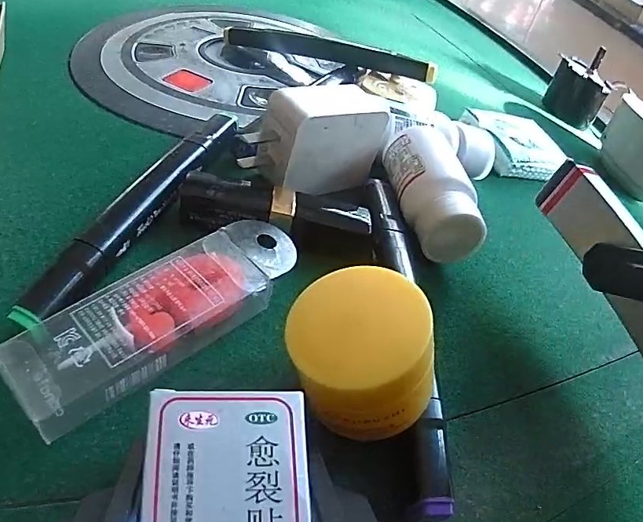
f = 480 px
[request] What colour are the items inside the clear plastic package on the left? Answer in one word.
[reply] Red
[request] Which is closest to the camera between pixel 250,5 and pixel 235,312?
[reply] Pixel 235,312.
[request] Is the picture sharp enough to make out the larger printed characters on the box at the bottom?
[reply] Yes, the larger characters on that box are clear enough to read.
[request] Which object has the greater depth, pixel 349,381 or pixel 396,172?
[reply] Pixel 396,172.
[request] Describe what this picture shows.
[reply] A cluttered green tabletop holds black pens, a white plug adapter, a white bottle, a yellow-lidded container, a clear package with red items inside, and small boxes, with a round grey panel behind them.
[request] Pixel 141,116 vs pixel 458,331: is the first one farther from the camera?
[reply] Yes.
[request] I want to know how far the yellow jar at 359,348 is from the camera. [centimeters]
[reply] Around 12.1cm.
